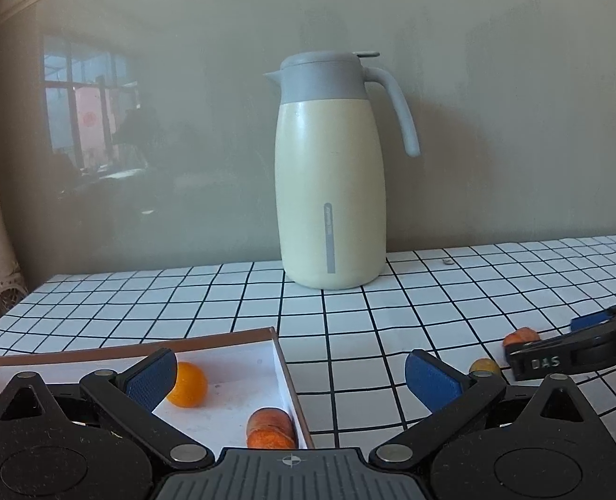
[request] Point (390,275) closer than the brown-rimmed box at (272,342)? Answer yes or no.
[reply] No
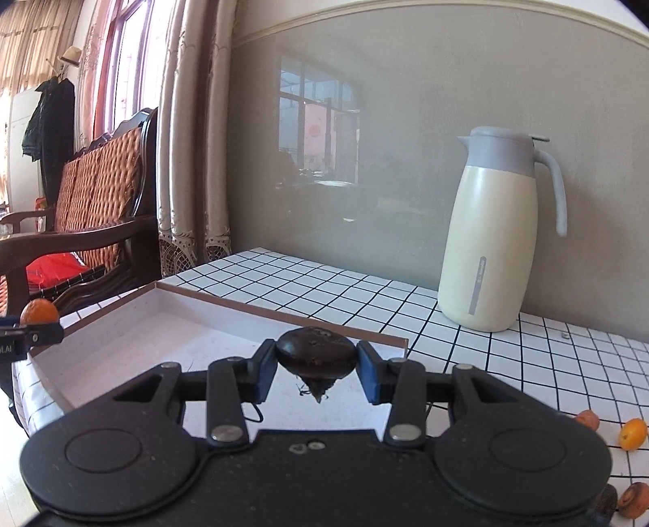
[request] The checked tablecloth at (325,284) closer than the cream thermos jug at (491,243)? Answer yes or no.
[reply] No
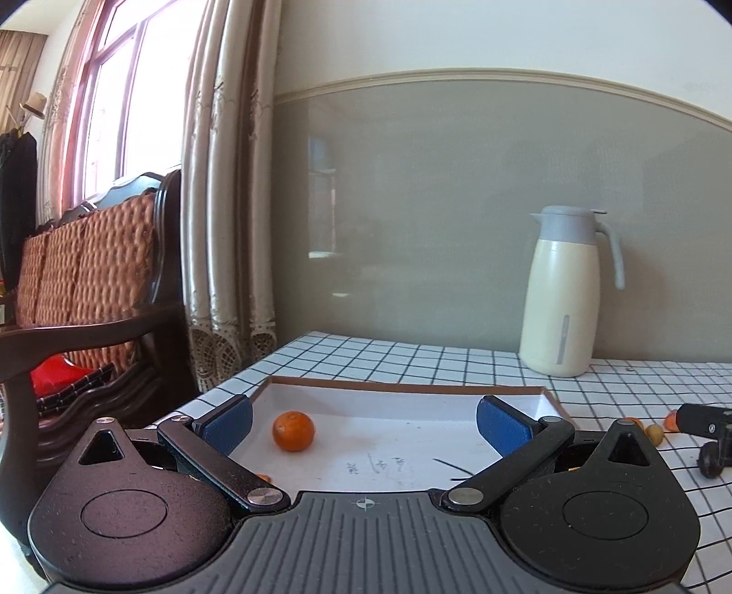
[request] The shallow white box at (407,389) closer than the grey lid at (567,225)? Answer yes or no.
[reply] Yes
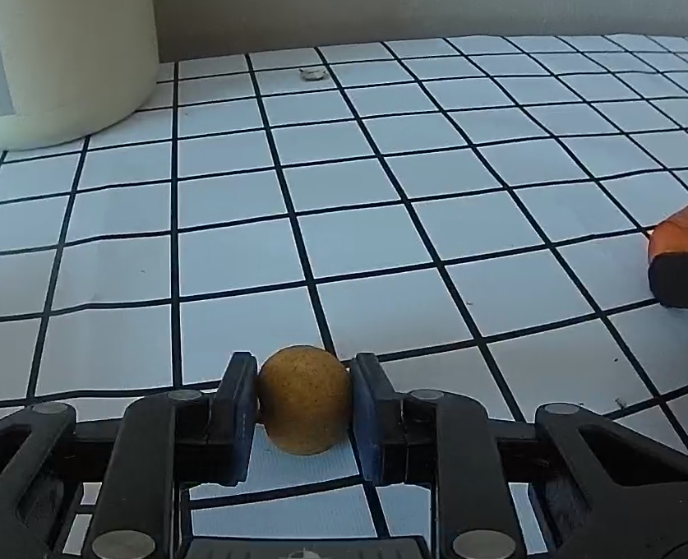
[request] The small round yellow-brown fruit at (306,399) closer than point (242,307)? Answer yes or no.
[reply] Yes
